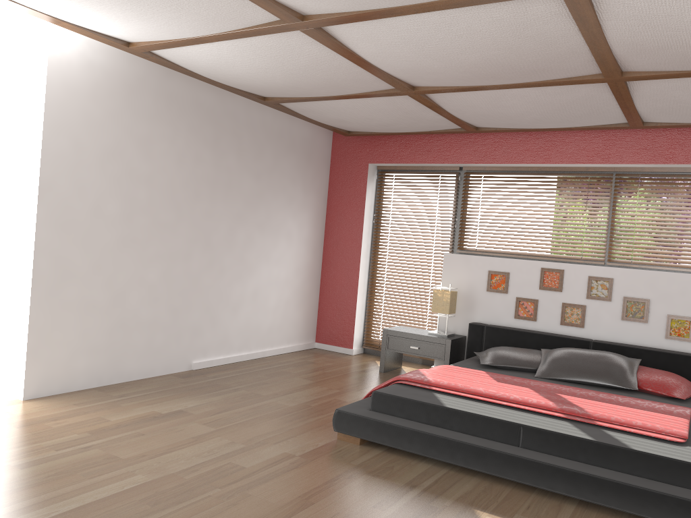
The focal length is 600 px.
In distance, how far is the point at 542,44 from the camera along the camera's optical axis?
318 cm

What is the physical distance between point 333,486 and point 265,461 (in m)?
0.45

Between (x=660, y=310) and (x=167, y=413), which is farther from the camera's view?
(x=660, y=310)

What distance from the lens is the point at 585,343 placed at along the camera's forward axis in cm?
505

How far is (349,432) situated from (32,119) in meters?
2.88

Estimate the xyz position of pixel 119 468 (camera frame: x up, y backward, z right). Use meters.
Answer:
(-1.04, -2.96, -1.12)

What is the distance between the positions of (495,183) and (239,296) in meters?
2.75

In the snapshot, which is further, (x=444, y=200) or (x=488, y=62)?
(x=444, y=200)

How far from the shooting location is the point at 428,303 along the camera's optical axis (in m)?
6.37

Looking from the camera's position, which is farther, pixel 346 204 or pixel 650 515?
pixel 346 204

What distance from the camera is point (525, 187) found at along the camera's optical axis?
5.82 m

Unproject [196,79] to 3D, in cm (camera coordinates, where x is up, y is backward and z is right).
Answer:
(149, -496, -124)

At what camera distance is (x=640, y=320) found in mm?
5003

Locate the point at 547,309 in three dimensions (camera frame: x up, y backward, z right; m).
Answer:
(-0.46, -5.40, 1.83)

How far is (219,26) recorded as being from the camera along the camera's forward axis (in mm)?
3372

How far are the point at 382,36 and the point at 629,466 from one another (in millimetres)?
2570

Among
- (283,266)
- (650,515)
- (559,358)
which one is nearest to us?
(650,515)

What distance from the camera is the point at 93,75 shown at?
13.6 feet

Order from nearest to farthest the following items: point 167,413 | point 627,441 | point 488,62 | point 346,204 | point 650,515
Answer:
point 650,515 → point 627,441 → point 488,62 → point 167,413 → point 346,204

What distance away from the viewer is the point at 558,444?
3130 millimetres

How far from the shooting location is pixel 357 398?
4696 mm

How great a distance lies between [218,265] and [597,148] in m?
3.53

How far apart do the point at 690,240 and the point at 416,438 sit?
328 cm
